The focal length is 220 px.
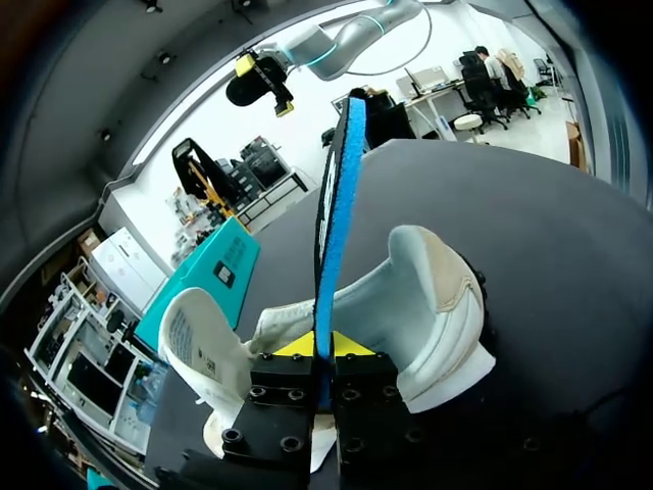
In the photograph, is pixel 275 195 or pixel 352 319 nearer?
pixel 352 319

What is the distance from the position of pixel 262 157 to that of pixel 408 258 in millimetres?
2684

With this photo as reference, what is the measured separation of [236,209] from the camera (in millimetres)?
2590

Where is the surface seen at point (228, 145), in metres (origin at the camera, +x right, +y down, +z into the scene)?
(-1.366, -1.480, 2.566)

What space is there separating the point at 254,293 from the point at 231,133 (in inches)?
115.32

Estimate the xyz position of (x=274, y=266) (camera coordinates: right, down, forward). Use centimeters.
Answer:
(-11.6, 3.8, 49.1)

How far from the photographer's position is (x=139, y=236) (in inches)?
94.12

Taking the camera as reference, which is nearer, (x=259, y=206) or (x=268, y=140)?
(x=268, y=140)

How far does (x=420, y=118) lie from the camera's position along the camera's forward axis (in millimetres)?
2674

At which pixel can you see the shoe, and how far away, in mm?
(439, 296), 87 mm

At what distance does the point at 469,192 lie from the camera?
27.5 cm

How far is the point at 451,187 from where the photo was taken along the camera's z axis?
31.6cm

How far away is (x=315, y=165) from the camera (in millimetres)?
2845

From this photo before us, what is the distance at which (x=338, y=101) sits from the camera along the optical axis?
7.996ft

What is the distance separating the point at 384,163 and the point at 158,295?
2.656ft

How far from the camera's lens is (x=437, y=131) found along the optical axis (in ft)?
7.926

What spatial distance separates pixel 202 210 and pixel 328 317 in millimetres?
3435

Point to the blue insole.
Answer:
(332, 204)

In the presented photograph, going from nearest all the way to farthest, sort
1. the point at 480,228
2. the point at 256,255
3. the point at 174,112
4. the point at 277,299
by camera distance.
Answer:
the point at 480,228
the point at 277,299
the point at 256,255
the point at 174,112
